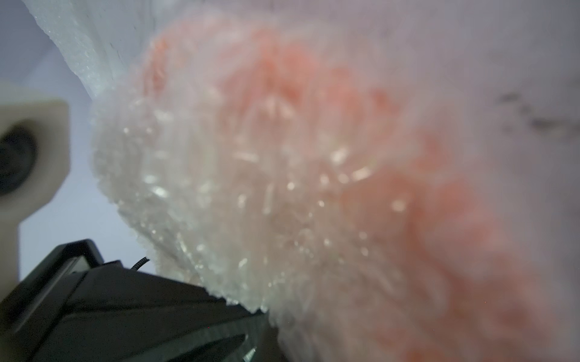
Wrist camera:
Operator: Which is nearer in depth, the point at (x=105, y=322) or the point at (x=85, y=199)? Return JSON.
Robot: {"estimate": "point at (x=105, y=322)"}
Operator: Which is nearer in depth, the point at (x=107, y=325) or the point at (x=103, y=217)? Return JSON.
Robot: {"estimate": "point at (x=107, y=325)"}
Operator: Tell me how far into the scene the point at (x=145, y=286) sits, measured from the camera. In inches, please. Return JSON.
Robot: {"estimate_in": 3.1}
Operator: How far into the scene is the point at (x=134, y=316), counting from the camera, in inches? Return JSON.
Robot: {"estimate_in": 2.8}
Operator: How far off is the point at (x=134, y=316) from the point at (x=145, y=286), in inches? Return JSON.
Robot: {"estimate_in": 0.4}
Operator: Report the depth value at the point at (x=109, y=274). In inches, please. Return JSON.
Robot: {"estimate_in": 3.1}
Operator: Compute the norm of the vector from the point at (x=107, y=325) to the point at (x=103, y=217). In inches, please. Return JSON.
Robot: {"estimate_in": 23.2}
